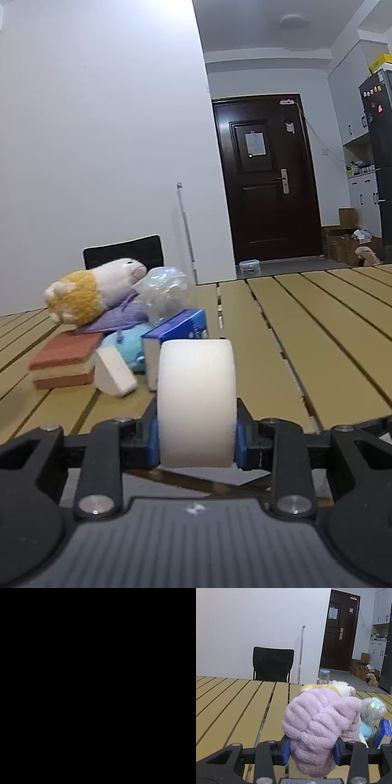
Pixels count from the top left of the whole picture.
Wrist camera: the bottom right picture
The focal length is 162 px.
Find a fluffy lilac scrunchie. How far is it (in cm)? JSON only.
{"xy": [313, 730], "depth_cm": 12.2}
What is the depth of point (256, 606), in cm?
155.2
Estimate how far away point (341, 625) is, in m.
3.857
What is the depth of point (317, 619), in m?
1.686
